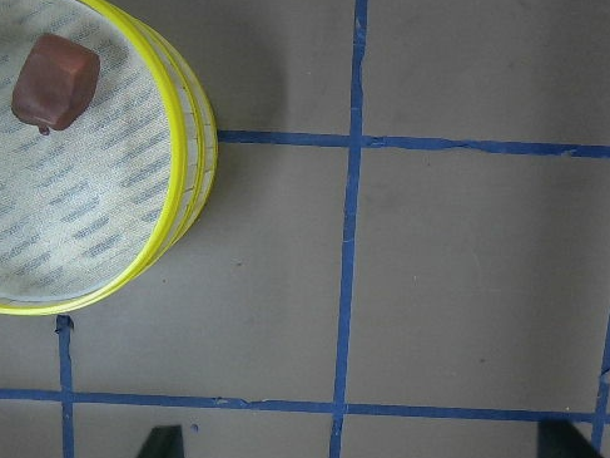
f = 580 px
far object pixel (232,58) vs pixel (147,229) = pixel (232,58)
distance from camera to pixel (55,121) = 37.0 centimeters
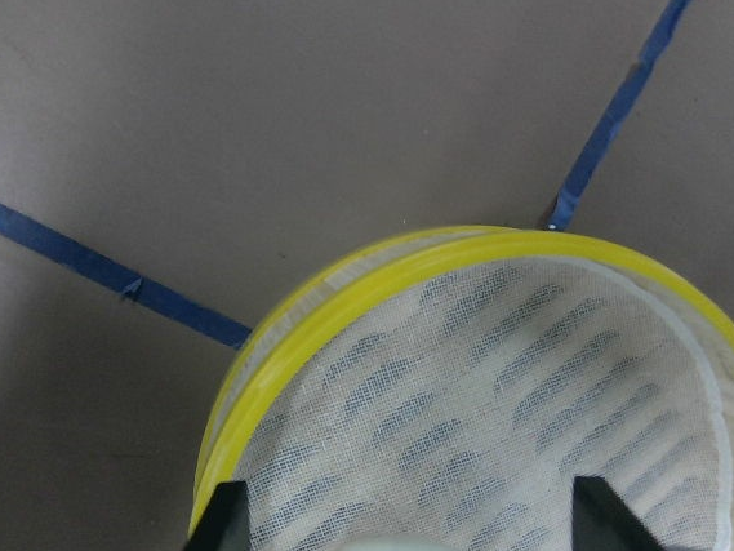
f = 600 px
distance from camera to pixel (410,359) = 20.8 centimeters
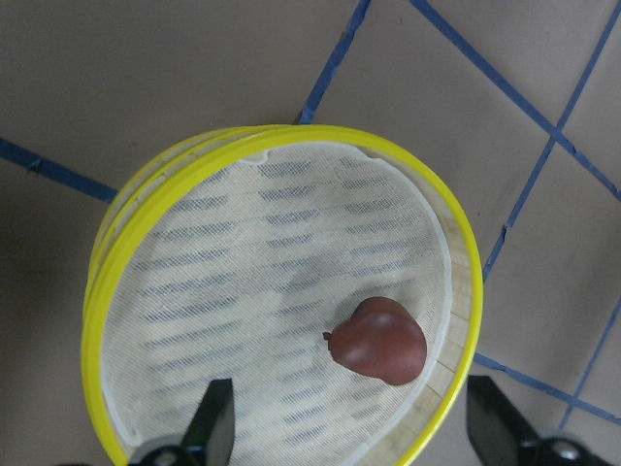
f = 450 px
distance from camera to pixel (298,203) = 26.1 centimeters
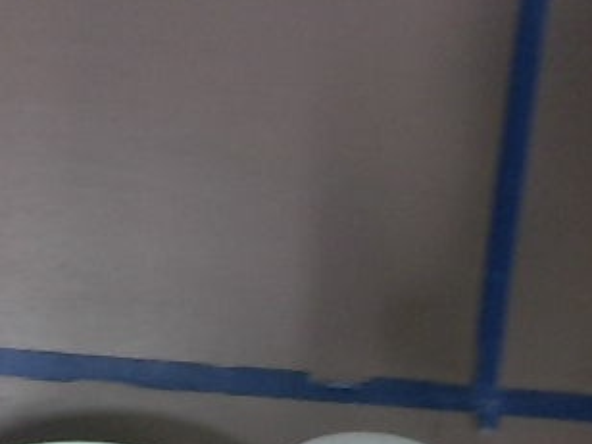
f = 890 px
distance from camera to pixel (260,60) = 29.2 centimeters
